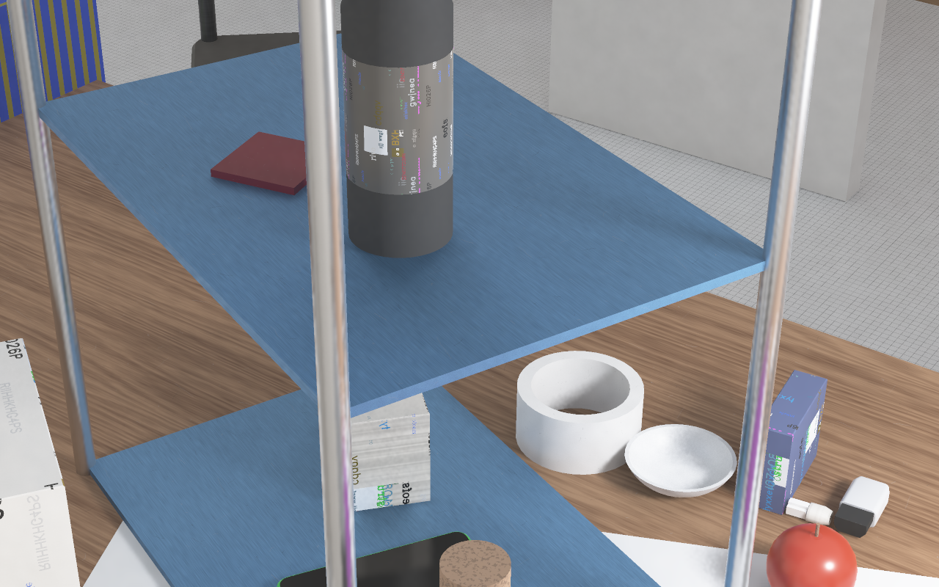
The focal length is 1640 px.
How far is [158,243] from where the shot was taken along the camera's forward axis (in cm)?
153.8

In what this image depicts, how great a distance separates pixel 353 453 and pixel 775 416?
30.5 cm

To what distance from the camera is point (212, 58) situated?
9.105ft

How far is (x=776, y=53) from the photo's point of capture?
3269mm

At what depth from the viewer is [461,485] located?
48.05 inches

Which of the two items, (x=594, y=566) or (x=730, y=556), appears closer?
(x=730, y=556)

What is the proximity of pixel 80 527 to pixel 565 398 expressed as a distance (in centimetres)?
38.9

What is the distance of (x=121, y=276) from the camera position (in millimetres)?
1487

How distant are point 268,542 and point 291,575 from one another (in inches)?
1.58

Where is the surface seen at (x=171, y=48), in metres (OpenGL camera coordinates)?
(-0.722, 0.592, -3.970)

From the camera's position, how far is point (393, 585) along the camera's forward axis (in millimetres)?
1113

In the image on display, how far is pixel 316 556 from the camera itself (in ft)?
3.78

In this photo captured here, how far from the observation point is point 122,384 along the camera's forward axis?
4.398ft

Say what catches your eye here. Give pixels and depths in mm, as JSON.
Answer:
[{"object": "plug", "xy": [809, 511], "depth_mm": 1191}, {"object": "bowl", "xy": [680, 460], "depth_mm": 1253}]

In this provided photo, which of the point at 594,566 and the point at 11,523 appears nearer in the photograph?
the point at 11,523

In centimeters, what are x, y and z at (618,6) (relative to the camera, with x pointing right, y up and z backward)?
(31.3, 60.3, -344.2)

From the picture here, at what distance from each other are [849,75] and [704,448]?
2.09 metres

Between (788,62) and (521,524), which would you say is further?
(521,524)
